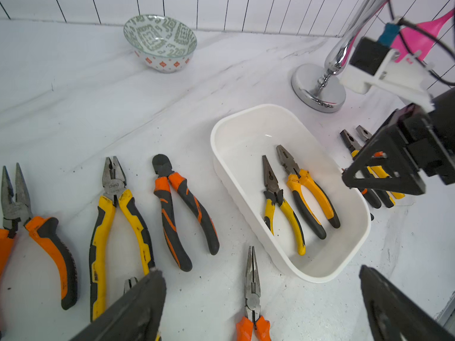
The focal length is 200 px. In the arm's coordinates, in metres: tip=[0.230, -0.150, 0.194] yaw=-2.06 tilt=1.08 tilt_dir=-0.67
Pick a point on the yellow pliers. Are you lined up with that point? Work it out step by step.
Yellow pliers: at (299, 178)
Spot straight below the gripper: (209, 293)
Offset right in the picture ≈ 0.132 m
Offset up in the picture ≈ 0.162 m
Picture right, in the arm's axes = (cos(yaw), sin(yaw)) = (cos(-2.06), sin(-2.06)) = (-0.470, -0.883)
Picture up, in the arm's axes = (-sin(yaw), cos(yaw)) = (0.883, -0.470)
Move = offset right × picture right + offset up × picture up = 0.132 × (-0.470, -0.883) + 0.162 × (0.883, -0.470) = (0.081, -0.193) m
New position = tip + move = (0.230, -0.150) + (0.081, -0.193) = (0.311, -0.343) m
Length of the move = √(0.081² + (-0.193)²) = 0.209 m
Lined up (within 0.02 m)? 0.209 ≥ 0.02, so no
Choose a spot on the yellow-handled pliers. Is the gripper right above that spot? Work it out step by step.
Yellow-handled pliers: at (274, 193)
Spot straight below the gripper: (209, 293)
Offset right in the picture ≈ 0.084 m
Offset up in the picture ≈ 0.130 m
Picture right, in the arm's axes = (cos(yaw), sin(yaw)) = (cos(-2.06), sin(-2.06)) = (-0.470, -0.883)
Picture up, in the arm's axes = (-sin(yaw), cos(yaw)) = (0.883, -0.470)
Move = offset right × picture right + offset up × picture up = 0.084 × (-0.470, -0.883) + 0.130 × (0.883, -0.470) = (0.075, -0.135) m
New position = tip + move = (0.230, -0.150) + (0.075, -0.135) = (0.305, -0.285) m
Length of the move = √(0.075² + (-0.135)²) = 0.154 m
Lined up (within 0.02 m)? 0.154 ≥ 0.02, so no
